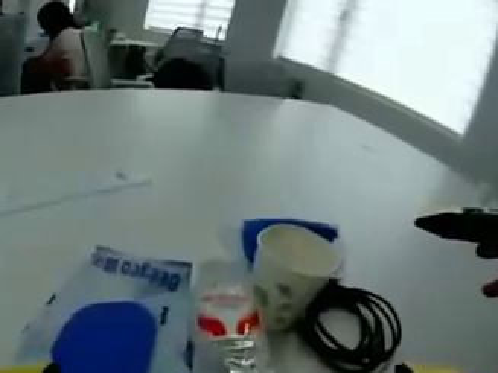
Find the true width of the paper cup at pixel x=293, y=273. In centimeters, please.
7.0 centimeters.

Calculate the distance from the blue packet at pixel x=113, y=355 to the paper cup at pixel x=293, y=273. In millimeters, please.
158 millimeters.

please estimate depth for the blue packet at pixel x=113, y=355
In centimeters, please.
21.7 centimeters.

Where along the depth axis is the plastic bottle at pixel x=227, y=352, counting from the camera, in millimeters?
208 millimeters.

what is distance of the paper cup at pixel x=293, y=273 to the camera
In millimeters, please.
256 millimeters.

